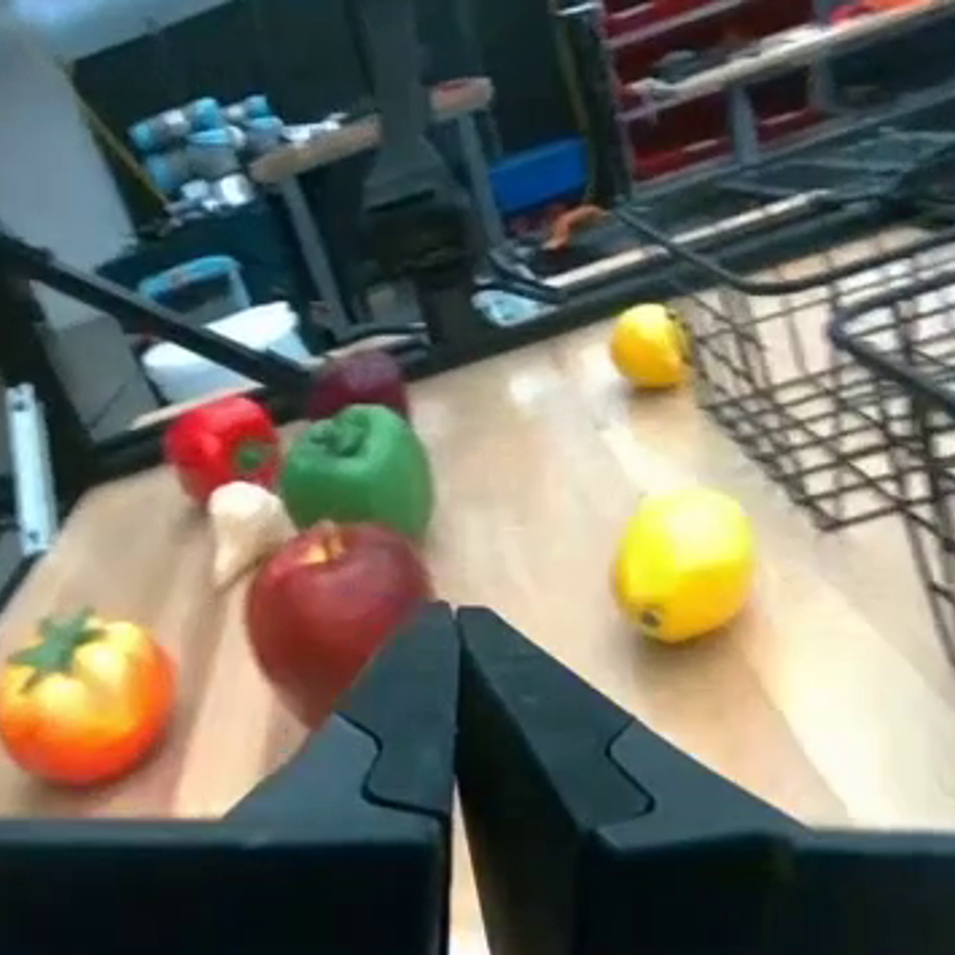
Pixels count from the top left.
Which direction, left or right from the camera's perspective, does the lemon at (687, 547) travel if someone pushes it directly away from the red apple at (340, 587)?

right

To slide the lemon horizontally in the image until it touches the whitish bulb, which way does the lemon move, left or right?

left

To nudge the whitish bulb with the gripper, which way should the gripper head, right or left, from the camera's view?

left

Would the red apple need a longer hook than the whitish bulb to pull it in to the camera?

no

Which of the whitish bulb or the lemon would a ball rolled straight from the camera at constant speed take longer to hit, if aimed at each in turn?

the whitish bulb

